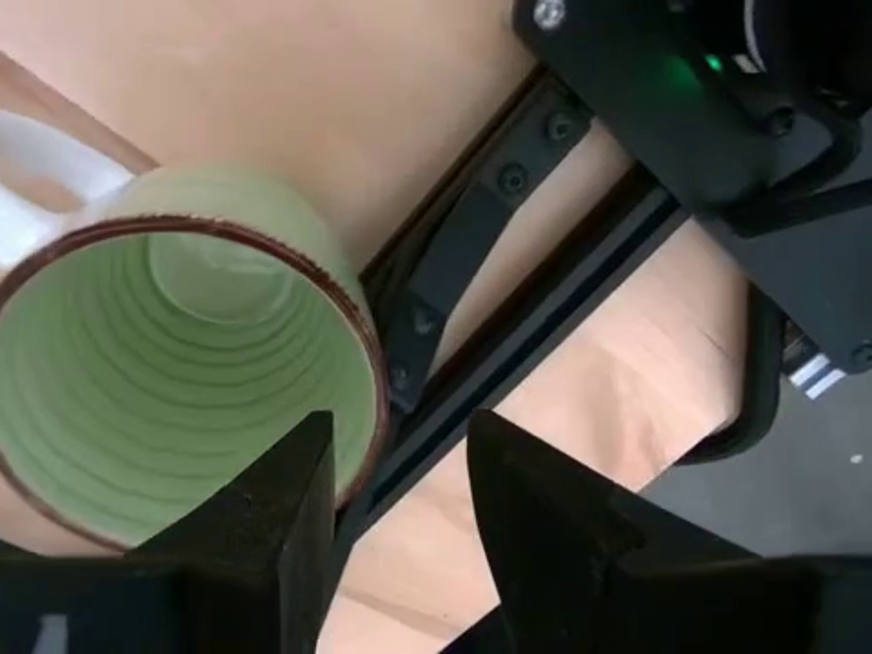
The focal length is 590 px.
**Question:** If the camera were focused on the green mug at (171, 327), would switching to the white handle at (2, 224) mean focusing farther away?
**Answer:** no

**Question:** After rotating the picture half a turn, is the white handle at (2, 224) on the left or right of the green mug at (171, 327)?
**Answer:** right

**Question:** In the camera image, which way does the gripper travel when it goes straight from the green mug at (171, 327) over to the white handle at (2, 224): right or left?
**Answer:** left

**Question:** If the screen darkens row by row starting at the bottom, which of the white handle at (2, 224) or the green mug at (171, 327) goes dark first?
**Answer:** the green mug

**Question:** If someone wrongly assumed the green mug at (171, 327) and the white handle at (2, 224) were equally far from the camera, would they underestimate or overestimate how big the green mug at (171, 327) is compared with the white handle at (2, 224)?
**Answer:** underestimate

